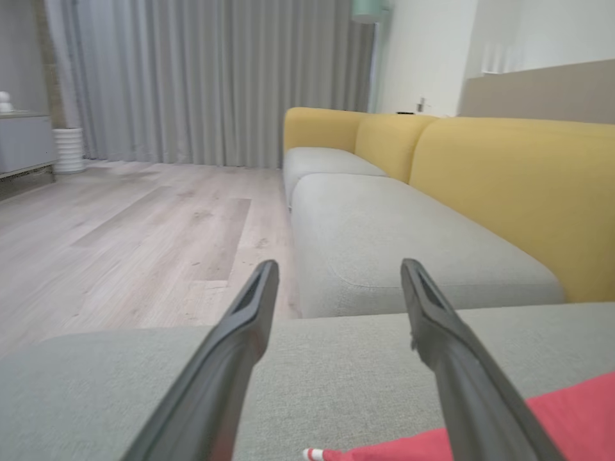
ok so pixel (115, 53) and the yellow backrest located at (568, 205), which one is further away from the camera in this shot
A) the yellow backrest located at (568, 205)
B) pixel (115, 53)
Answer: B
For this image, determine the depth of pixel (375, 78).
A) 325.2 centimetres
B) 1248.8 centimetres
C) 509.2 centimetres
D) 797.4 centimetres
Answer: A
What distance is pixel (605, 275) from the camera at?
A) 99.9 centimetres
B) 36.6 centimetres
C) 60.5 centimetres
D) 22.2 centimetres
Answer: C
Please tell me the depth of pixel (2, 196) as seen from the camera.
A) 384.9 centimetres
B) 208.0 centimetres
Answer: B
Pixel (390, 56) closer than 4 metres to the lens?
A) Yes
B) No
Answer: A
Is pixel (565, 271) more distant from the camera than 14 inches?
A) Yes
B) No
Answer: A
